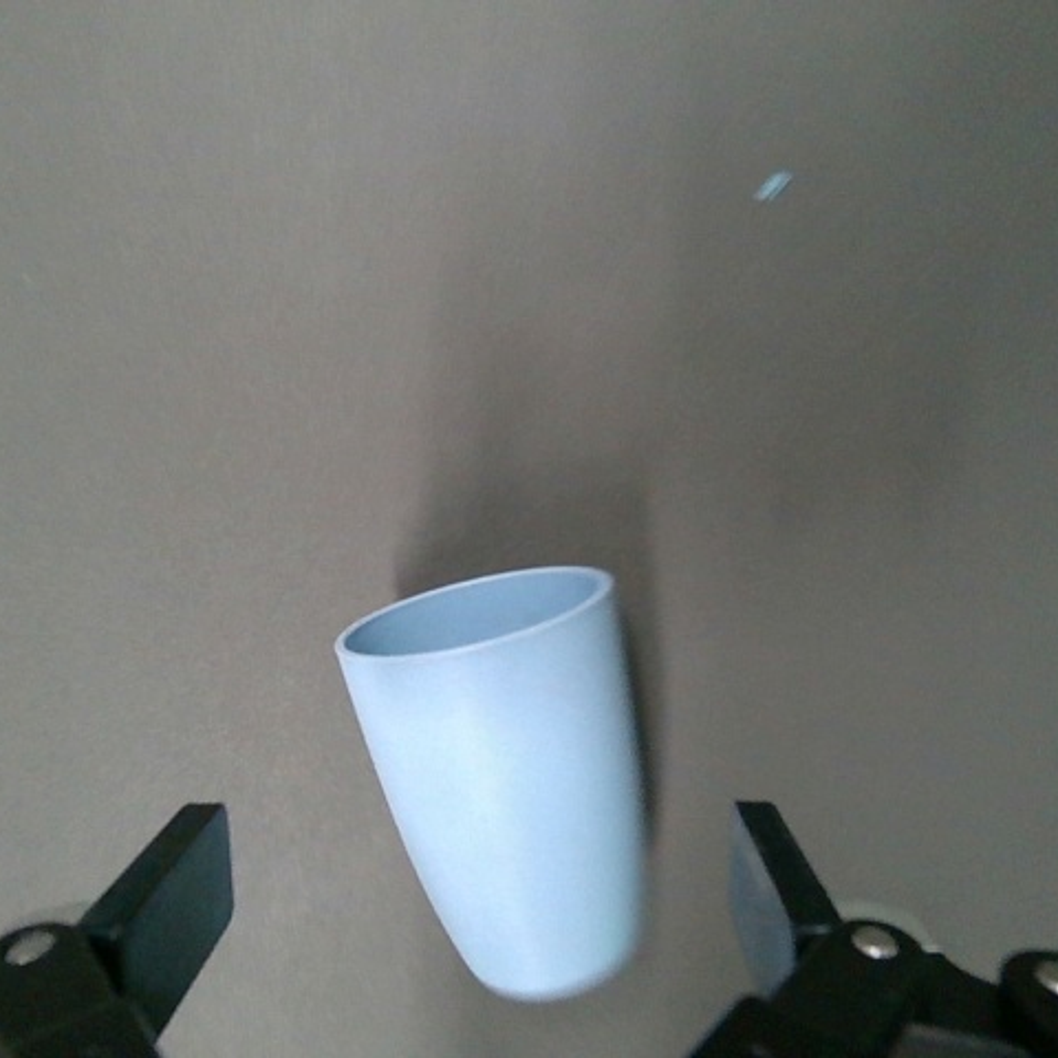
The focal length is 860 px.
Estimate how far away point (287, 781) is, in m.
0.283
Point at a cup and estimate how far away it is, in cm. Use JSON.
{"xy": [486, 684], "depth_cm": 21.8}
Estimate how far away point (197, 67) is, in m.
0.274
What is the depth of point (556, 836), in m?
0.236
